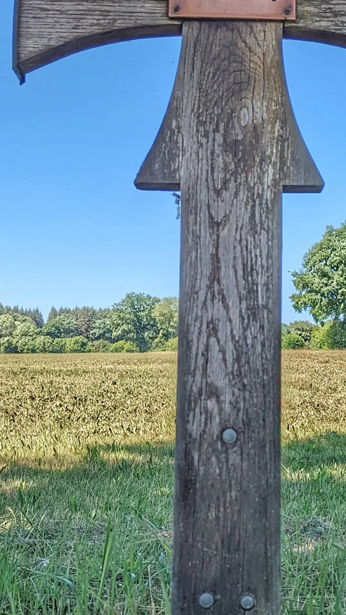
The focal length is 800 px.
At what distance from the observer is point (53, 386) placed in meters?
13.0

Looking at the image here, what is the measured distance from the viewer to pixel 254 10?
2.31 m

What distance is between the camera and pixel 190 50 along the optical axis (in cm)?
232

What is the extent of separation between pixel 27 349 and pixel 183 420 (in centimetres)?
2100

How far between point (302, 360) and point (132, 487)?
13.5 metres

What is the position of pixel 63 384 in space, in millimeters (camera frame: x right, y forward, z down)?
(-1772, 13409, 1232)

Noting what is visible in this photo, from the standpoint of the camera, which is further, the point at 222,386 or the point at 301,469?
the point at 301,469

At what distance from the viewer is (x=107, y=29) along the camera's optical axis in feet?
7.89

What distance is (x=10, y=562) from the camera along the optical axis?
308 centimetres

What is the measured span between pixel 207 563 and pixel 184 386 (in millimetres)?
487

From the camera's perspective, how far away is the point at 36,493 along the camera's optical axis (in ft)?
17.1

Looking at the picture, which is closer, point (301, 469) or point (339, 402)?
point (301, 469)

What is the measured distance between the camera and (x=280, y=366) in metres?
2.48

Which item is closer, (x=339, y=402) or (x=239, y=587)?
(x=239, y=587)

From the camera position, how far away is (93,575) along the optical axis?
3157mm

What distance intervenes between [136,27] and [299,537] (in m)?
2.51

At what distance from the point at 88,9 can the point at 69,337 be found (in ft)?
71.7

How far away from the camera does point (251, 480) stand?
225 cm

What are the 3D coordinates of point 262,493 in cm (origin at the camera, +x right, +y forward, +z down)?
(25, 225, 51)

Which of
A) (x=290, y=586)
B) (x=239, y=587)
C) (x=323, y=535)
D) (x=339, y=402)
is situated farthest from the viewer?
(x=339, y=402)

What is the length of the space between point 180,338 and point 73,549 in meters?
1.74

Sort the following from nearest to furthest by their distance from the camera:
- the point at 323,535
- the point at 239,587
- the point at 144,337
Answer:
the point at 239,587, the point at 323,535, the point at 144,337

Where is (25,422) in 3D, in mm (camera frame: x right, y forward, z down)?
(-1677, 9455, 1300)
